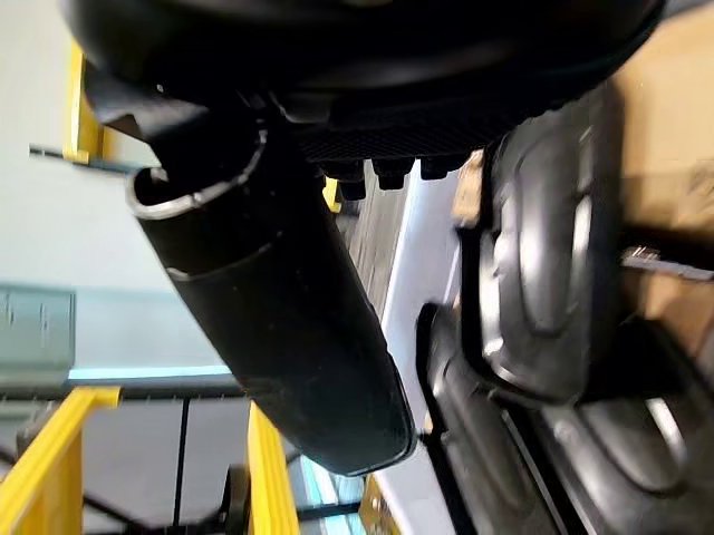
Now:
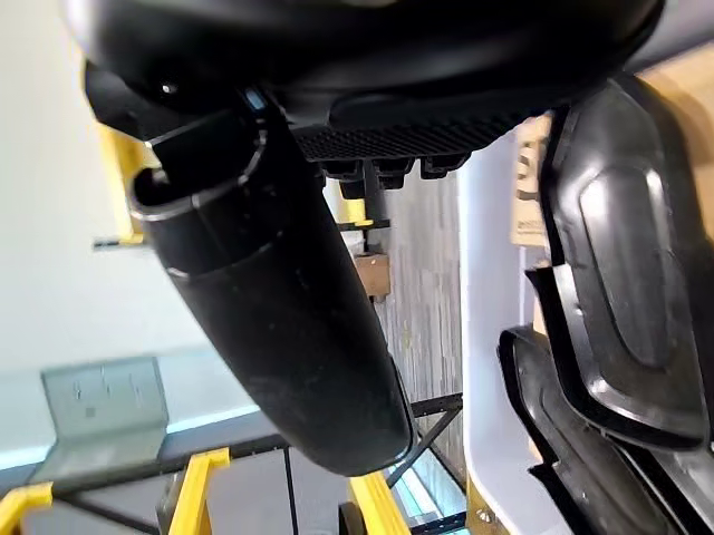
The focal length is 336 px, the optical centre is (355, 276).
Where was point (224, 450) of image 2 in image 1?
[115, 388]
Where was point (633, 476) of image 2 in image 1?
[508, 446]
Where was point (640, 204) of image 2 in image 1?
[569, 172]
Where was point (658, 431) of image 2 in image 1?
[538, 398]
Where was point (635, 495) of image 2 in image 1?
[507, 466]
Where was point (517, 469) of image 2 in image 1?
hidden
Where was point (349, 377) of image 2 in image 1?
on the gripper
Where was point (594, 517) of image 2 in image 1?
[466, 488]
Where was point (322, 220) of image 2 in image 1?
on the gripper
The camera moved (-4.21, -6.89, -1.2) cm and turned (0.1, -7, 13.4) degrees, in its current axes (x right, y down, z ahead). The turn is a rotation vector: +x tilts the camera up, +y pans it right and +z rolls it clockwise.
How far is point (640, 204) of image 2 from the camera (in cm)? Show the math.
Match in image 1: (569, 172)
Lens distortion: small
With the camera's turn undone = (569, 172) rotated by (-0.1, 7, -13.4) degrees = (597, 108)
Disparity in y = 108 - 204 = -96 px
Pixels from centre = 108 - 276 = -168 px
Depth = (focal length * move down - pixels from centre * move ahead) / disparity = (336 * (-6.89) - (-168) * (-1.2)) / (-96) = (-2315.04 - 201.6) / (-96) = -2516.64 / (-96) = 26.2 cm
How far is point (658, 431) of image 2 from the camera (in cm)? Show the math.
Match in image 1: (538, 398)
Lens distortion: small
With the camera's turn undone = (538, 398) rotated by (-0.1, 7, -13.4) degrees = (622, 354)
Disparity in y = 354 - 431 = -77 px
Pixels from centre = 354 - 276 = 78 px
Depth = (focal length * move down - pixels from centre * move ahead) / disparity = (336 * (-6.89) - 78 * (-1.2)) / (-77) = (-2315.04 - (-93.6)) / (-77) = -2221.44 / (-77) = 28.8 cm
